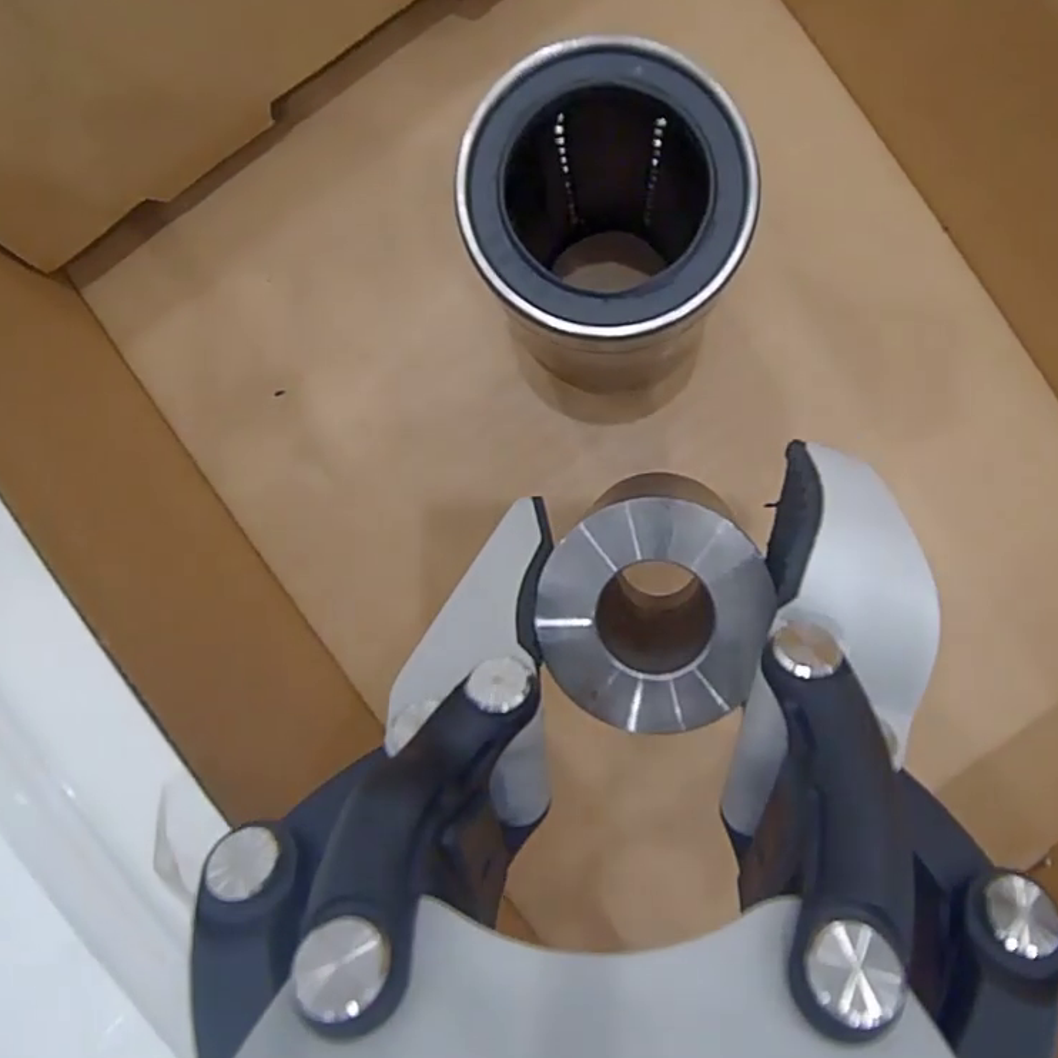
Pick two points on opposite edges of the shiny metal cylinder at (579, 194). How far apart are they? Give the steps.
True span ≈ 4.9 cm
Edges: (467, 134), (730, 276)
Span in pixels = √((730 - 467)² + (276 - 134)²) = 299 px
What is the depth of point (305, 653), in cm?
17.4
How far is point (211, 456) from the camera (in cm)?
18.1
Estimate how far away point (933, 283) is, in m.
0.17
